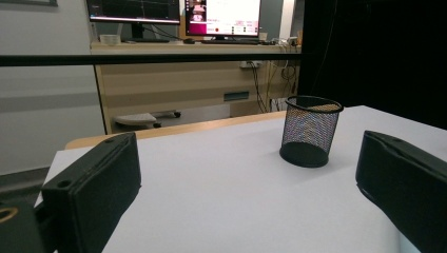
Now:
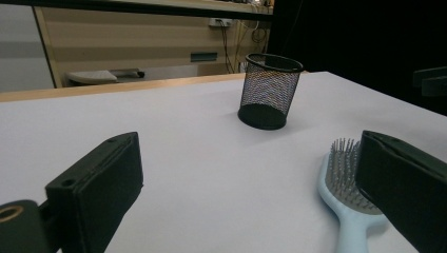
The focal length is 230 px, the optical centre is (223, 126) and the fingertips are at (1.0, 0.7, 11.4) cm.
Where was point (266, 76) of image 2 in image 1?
[306, 117]
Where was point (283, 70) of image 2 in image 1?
[322, 111]
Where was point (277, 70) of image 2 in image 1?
[317, 111]
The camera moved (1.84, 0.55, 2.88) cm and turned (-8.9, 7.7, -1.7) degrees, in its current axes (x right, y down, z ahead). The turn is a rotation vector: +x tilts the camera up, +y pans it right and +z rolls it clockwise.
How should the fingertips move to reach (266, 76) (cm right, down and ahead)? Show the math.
Match in image 1: (306, 117)
Lens distortion: small
Without the rotation = (306, 117) rotated by (8.9, -7.7, 1.7) degrees = (274, 84)
Shift in x = 274 − 266 = 8 px, too small to triangulate
Depth ≈ 32.0 cm
Right of the camera = (x − centre x) × depth ÷ focal length = (266 − 223) × 32.0 ÷ 230 = 6.0 cm
Down from the camera = (y − centre y) × depth ÷ focal length = (76 − 126) × 32.0 ÷ 230 = -7.0 cm
From the fingertips = (right, down, depth) − fingertips = (6.0, -7.0, 32.0) − (1.0, 0.7, 11.4) = (5.0, -7.7, 20.6) cm
Between the fingers? no
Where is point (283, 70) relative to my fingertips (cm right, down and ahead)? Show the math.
Match in image 1: (322, 111)
Lens distortion: small
Without the rotation = (322, 111) rotated by (8.9, -7.7, 1.7) degrees = (290, 78)
Shift in y = 78 − 70 = 8 px, too small to triangulate
Depth ≈ 30.7 cm
Right of the camera ≈ 7.9 cm
Down from the camera ≈ -7.6 cm
From the fingertips = (right, down, depth) − fingertips = (7.9, -7.6, 30.7) − (1.0, 0.7, 11.4) = (6.9, -8.3, 19.3) cm
Between the fingers? no
